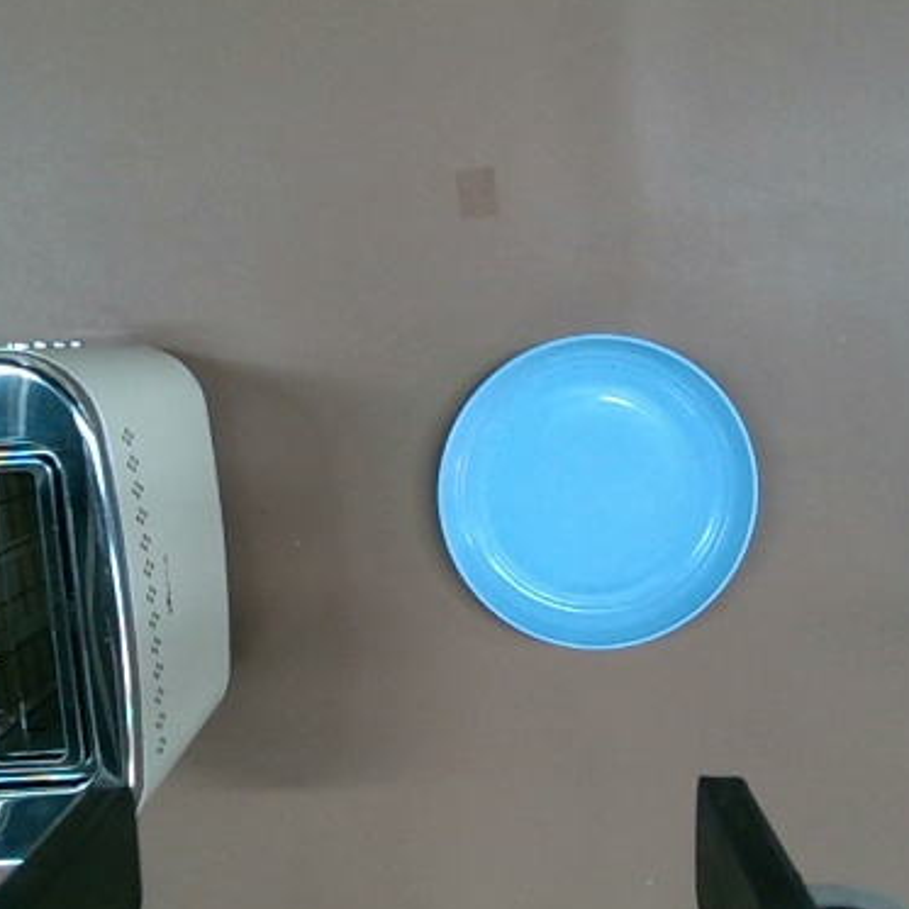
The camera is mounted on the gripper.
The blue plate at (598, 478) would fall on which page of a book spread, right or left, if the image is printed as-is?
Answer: right
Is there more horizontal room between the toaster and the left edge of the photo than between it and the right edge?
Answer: no
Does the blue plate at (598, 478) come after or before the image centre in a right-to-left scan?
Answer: before
